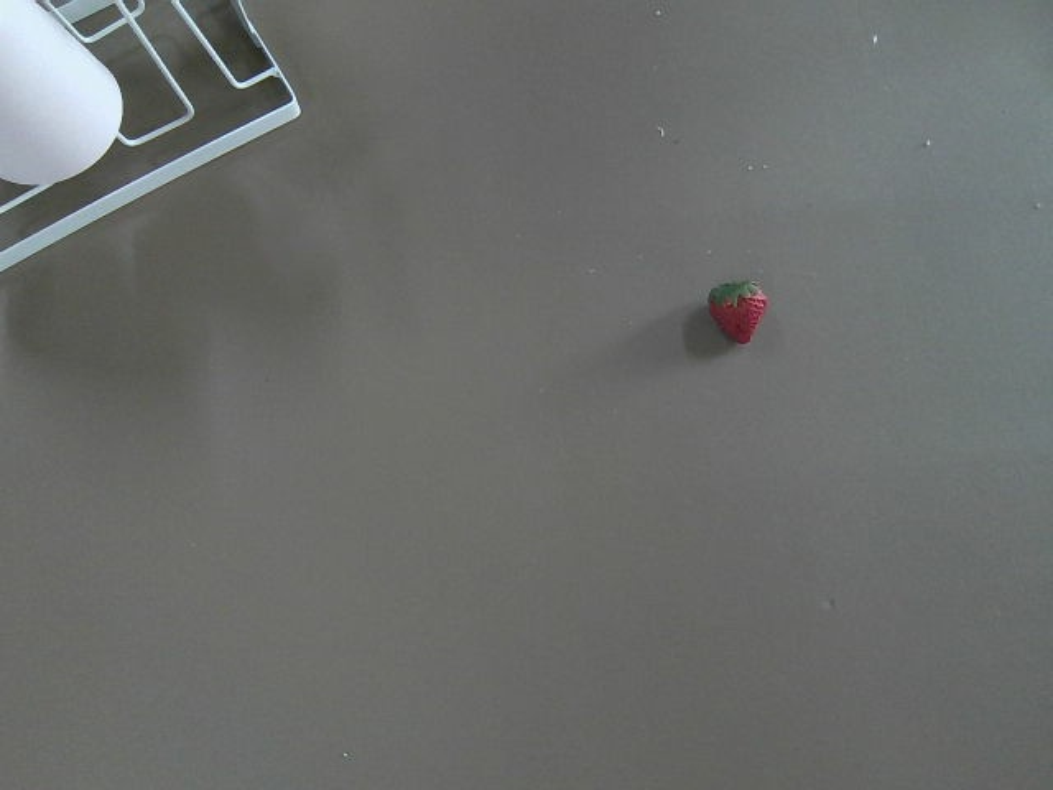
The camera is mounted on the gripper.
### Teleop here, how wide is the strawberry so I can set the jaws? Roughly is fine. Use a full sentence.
The strawberry is roughly 30 millimeters across.

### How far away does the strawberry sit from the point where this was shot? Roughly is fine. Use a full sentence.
The strawberry sits 436 millimeters from the camera.

